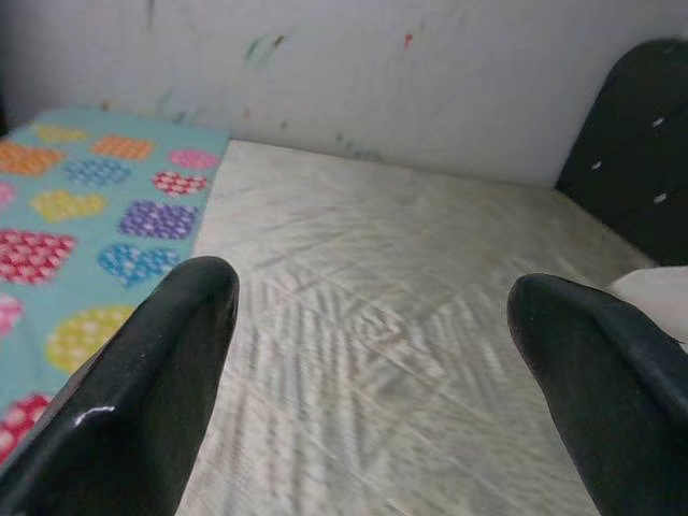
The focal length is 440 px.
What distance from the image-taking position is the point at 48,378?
1.650ft

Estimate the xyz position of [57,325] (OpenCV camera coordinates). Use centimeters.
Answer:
(-38.1, 9.0, 57.2)

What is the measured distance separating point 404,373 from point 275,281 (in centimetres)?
27.3

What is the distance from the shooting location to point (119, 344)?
0.066 m

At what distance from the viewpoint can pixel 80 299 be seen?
62.0 centimetres

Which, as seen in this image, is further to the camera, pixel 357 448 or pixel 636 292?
pixel 636 292

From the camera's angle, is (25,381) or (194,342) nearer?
(194,342)

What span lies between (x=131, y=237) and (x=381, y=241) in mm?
497

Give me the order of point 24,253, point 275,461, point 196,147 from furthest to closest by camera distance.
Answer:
point 196,147
point 24,253
point 275,461

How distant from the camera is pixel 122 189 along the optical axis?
0.901 meters

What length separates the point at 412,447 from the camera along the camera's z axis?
52.5 centimetres

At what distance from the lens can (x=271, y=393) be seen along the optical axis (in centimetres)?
55.0

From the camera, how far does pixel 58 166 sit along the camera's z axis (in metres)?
0.919

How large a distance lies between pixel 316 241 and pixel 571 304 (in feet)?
2.734

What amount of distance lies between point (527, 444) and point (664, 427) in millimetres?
585

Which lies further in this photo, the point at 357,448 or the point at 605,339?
the point at 357,448

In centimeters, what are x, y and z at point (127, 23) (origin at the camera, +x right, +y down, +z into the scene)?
(-58.2, -61.6, 115.2)

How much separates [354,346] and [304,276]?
0.184 m

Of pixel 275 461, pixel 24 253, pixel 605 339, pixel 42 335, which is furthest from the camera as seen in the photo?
pixel 24 253

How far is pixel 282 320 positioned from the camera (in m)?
0.672

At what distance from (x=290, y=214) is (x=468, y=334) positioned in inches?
18.46

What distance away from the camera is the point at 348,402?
0.564m

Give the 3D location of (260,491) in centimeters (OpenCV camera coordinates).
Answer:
(-8.9, 24.0, 44.4)
